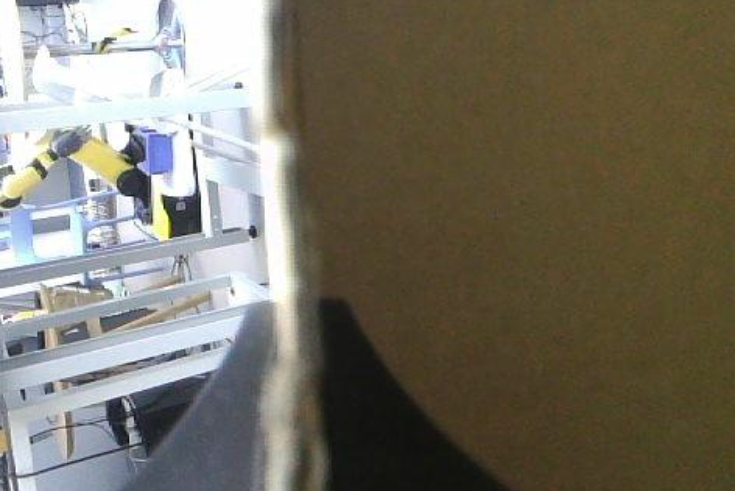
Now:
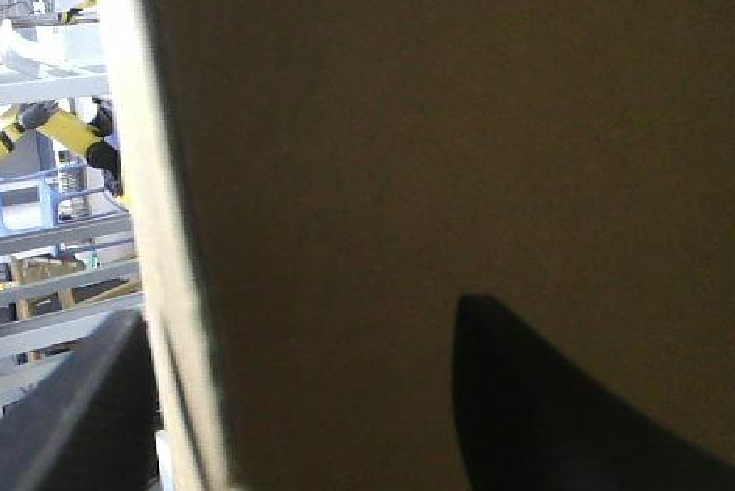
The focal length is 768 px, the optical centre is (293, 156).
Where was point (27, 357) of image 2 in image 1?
[54, 387]
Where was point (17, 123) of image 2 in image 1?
[51, 151]
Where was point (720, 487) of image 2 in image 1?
on the gripper
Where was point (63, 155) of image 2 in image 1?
[93, 183]
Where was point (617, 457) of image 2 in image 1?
on the gripper
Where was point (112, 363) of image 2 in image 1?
on the gripper
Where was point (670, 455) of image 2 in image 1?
on the gripper
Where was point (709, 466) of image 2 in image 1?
on the gripper
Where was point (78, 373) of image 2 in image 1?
on the gripper
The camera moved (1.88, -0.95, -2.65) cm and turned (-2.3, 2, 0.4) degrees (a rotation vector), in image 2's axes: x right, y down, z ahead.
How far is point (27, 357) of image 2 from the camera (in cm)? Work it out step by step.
Same point in image 1: (54, 387)
Lens distortion: small
With the camera's turn undone = (54, 387) rotated by (2.3, -2, -0.4) degrees = (29, 358)
Shift in x = 29 − 27 = 2 px, too small to triangulate
Estimated depth ≈ 227.1 cm
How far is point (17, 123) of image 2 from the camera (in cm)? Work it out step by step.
Same point in image 1: (51, 151)
Lens distortion: small
With the camera's turn undone = (51, 151) rotated by (2.3, -2, -0.4) degrees = (21, 122)
Shift in x = 21 − 17 = 4 px, too small to triangulate
Estimated depth ≈ 416.5 cm
